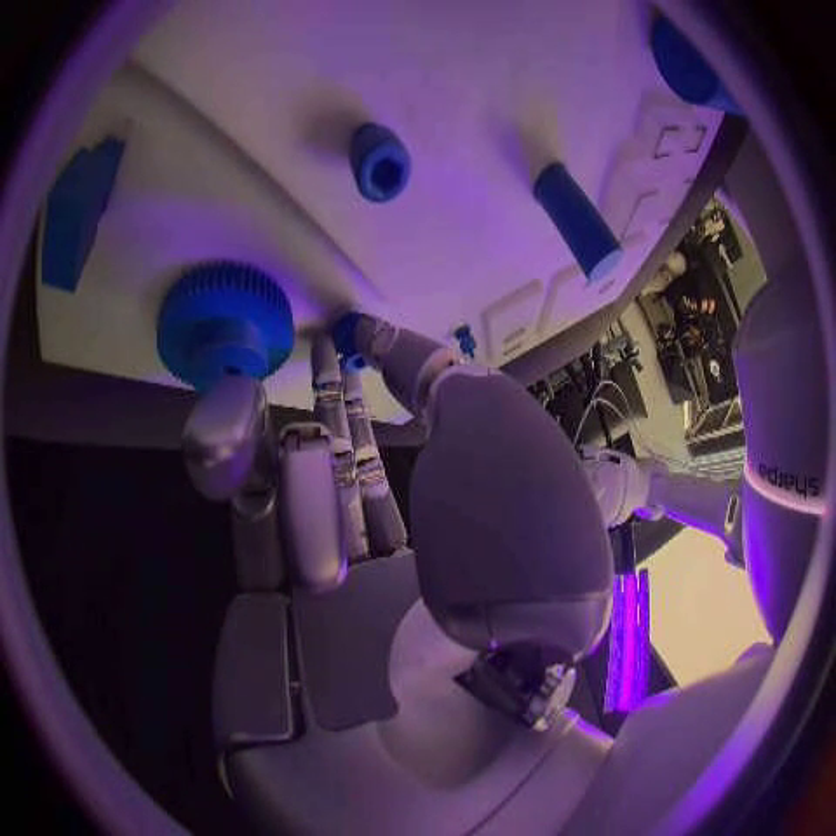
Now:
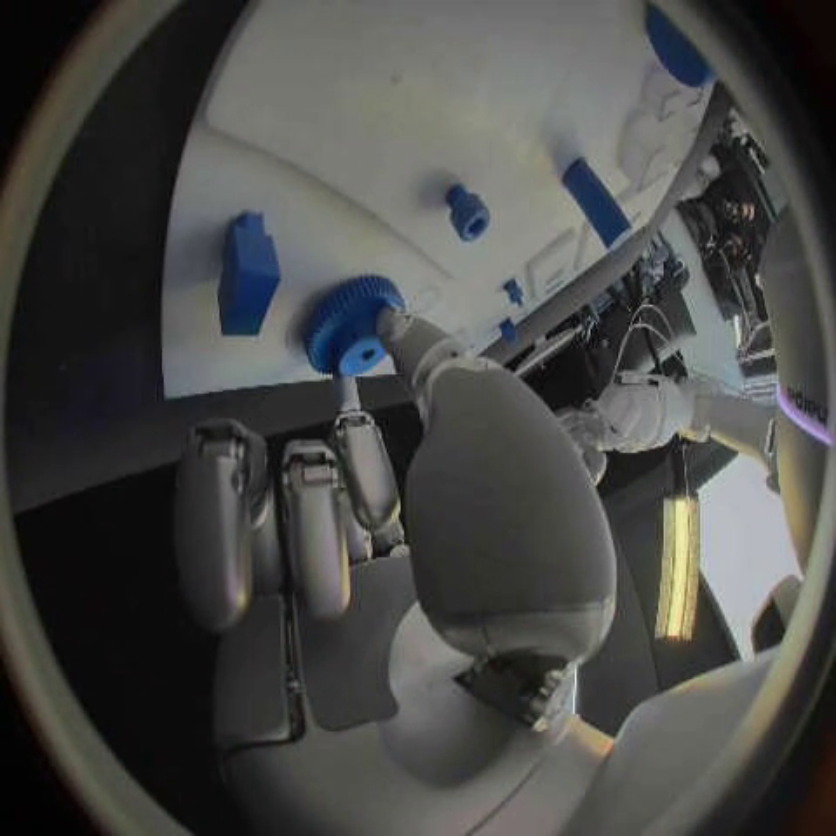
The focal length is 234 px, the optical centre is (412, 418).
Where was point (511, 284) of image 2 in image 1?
[463, 331]
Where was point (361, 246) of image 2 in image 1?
[246, 214]
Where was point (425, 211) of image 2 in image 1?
[320, 157]
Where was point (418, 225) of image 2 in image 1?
[313, 184]
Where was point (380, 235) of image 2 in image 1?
[273, 204]
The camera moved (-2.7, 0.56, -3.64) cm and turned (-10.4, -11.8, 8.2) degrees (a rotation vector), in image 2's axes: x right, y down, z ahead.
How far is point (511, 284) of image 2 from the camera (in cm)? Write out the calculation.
In image 1: (463, 331)
Lens distortion: too large to triangulate
Estimated depth ≈ 18.9 cm
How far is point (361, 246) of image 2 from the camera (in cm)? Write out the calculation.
In image 1: (246, 214)
Lens distortion: too large to triangulate
Estimated depth ≈ 8.9 cm
